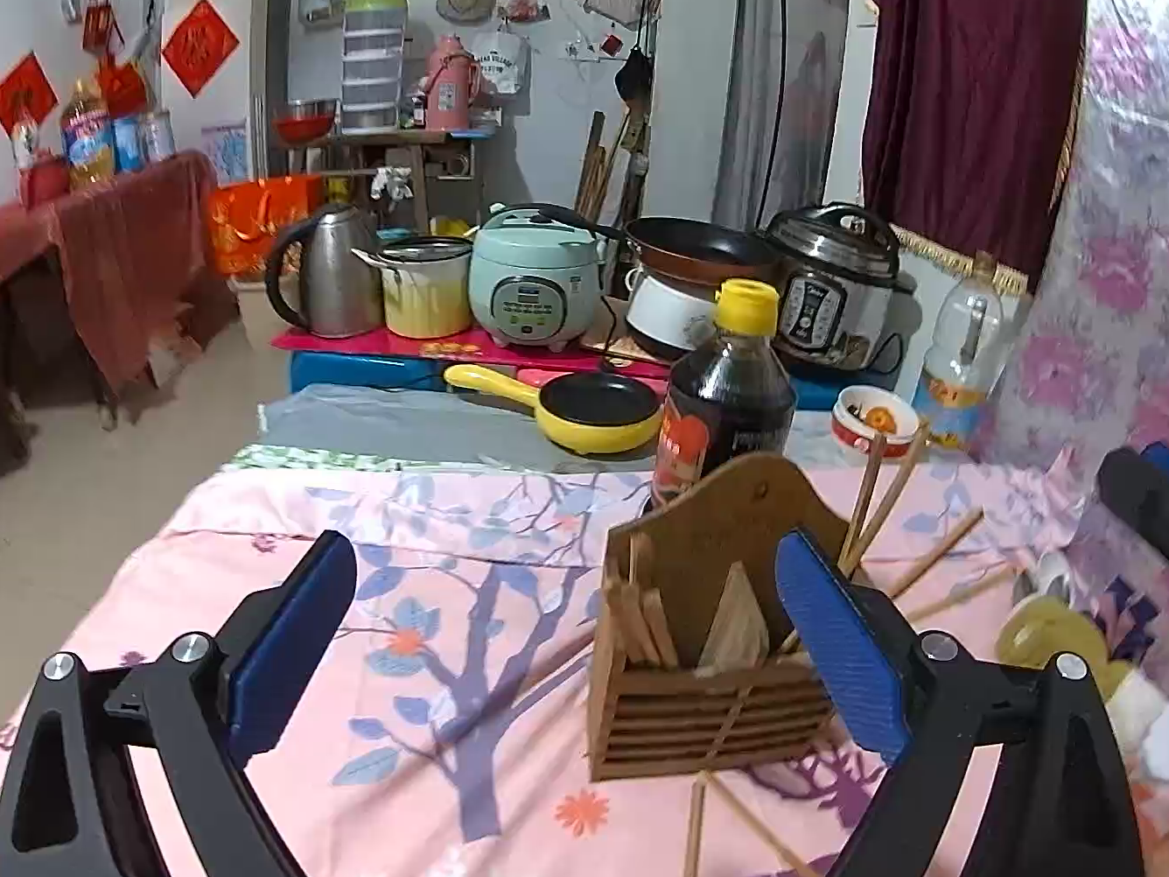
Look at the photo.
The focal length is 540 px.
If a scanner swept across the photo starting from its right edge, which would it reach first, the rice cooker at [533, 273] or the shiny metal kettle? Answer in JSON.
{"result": "the rice cooker"}

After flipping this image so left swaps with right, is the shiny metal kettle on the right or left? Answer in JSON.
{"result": "right"}

